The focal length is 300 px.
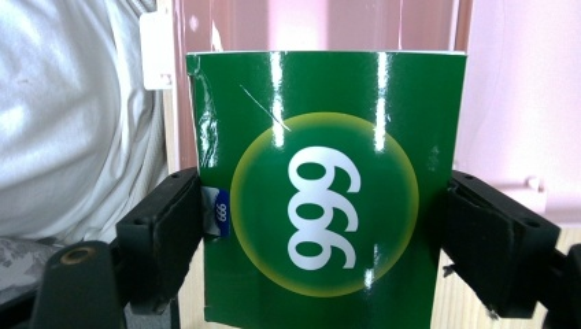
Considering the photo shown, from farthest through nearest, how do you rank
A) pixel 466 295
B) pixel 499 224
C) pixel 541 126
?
pixel 466 295 > pixel 541 126 > pixel 499 224

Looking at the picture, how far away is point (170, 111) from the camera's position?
0.985 ft

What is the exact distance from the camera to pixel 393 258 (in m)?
0.085

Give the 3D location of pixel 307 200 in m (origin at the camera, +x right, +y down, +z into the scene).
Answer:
(0.005, 0.010, 0.082)

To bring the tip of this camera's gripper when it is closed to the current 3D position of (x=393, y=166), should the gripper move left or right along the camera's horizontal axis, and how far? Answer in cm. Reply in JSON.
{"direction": "right", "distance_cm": 1.9}

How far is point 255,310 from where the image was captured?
0.093 metres

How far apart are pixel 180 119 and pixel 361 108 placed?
0.253 meters

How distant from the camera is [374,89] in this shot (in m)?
0.074

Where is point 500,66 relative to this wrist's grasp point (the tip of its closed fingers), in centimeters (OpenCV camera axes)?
(18.1, -9.7, 15.2)

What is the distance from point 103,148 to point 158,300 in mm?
292

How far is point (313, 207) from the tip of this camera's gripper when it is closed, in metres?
0.030

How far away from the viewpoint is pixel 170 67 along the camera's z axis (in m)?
0.286

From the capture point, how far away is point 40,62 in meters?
0.264

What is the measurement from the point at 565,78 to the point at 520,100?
0.040 meters

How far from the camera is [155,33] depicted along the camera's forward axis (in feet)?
0.921

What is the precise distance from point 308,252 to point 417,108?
49 millimetres

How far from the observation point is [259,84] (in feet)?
0.253

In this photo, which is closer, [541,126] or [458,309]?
[541,126]

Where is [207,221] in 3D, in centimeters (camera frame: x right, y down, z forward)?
(-2.5, 1.7, 9.0)

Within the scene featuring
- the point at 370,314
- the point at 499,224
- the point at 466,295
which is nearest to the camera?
the point at 499,224

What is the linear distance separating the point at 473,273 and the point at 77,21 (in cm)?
35.8

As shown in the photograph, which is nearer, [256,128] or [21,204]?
[256,128]

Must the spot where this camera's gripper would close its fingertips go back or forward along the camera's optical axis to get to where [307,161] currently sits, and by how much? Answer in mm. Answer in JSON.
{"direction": "back", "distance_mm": 33}

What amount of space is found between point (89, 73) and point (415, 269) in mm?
325

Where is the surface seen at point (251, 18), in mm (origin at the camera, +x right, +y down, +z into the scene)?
(-35, -136, 275)

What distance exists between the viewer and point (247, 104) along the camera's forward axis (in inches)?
3.11
